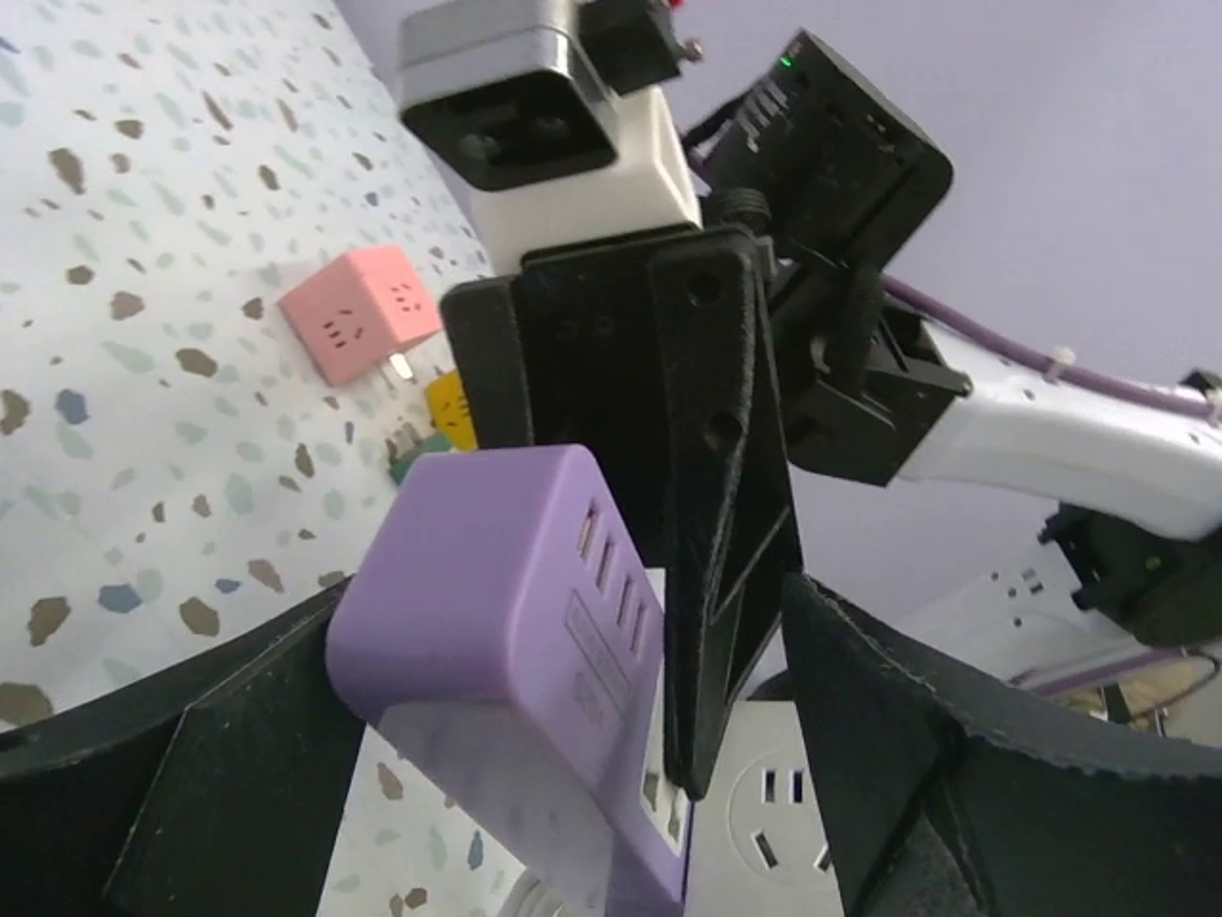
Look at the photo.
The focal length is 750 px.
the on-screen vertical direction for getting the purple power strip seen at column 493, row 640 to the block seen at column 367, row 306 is up
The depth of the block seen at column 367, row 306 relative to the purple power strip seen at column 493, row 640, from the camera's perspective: farther.
